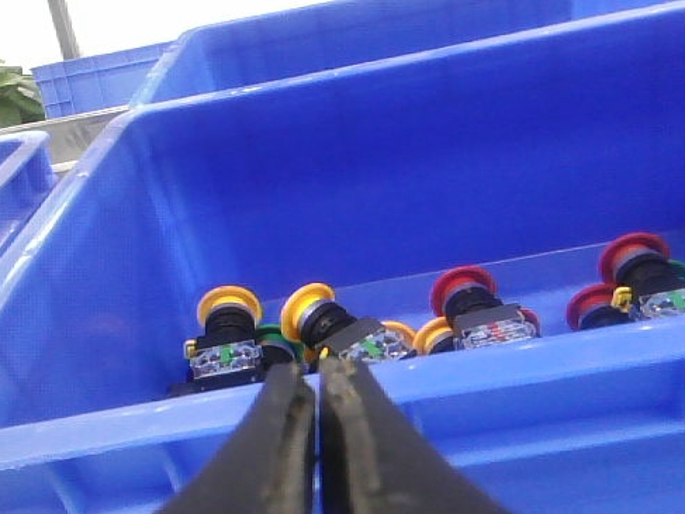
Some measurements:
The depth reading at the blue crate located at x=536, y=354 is 172 millimeters.
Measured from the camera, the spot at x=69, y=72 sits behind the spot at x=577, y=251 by 948 millimeters.
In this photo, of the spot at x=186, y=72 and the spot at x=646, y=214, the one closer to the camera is the spot at x=646, y=214.
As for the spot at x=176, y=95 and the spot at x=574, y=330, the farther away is the spot at x=176, y=95.
